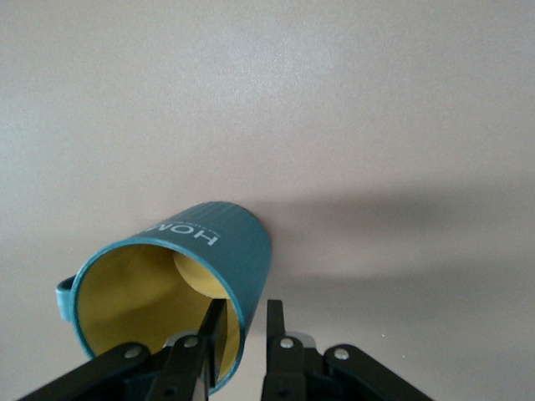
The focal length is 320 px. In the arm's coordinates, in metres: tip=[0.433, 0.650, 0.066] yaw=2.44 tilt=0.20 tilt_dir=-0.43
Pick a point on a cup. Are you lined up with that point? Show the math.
Cup: pixel (145, 290)
Spot straight below the gripper: (248, 319)
Error right in the image ≈ -0.079 m
Error up in the image ≈ -0.007 m, ignoring height (the point only appears above the landing spot because of the viewpoint)
Image right, in the arm's axes = (cos(yaw), sin(yaw)) = (cos(2.44), sin(2.44)) = (-0.764, 0.645)
Image up, in the arm's axes = (-sin(yaw), cos(yaw)) = (-0.645, -0.764)
Move = error right * image right + error up * image up = -0.079 * (-0.764, 0.645) + (-0.007) * (-0.645, -0.764) = (0.065, -0.046) m
Goal = tip + move = (0.433, 0.650) + (0.065, -0.046) = (0.498, 0.604) m
Distance to move = sqrt(0.065^2 + (-0.046)^2) = 0.080 m
Lined up (within 0.02 m)? 0.080 >= 0.02, so no
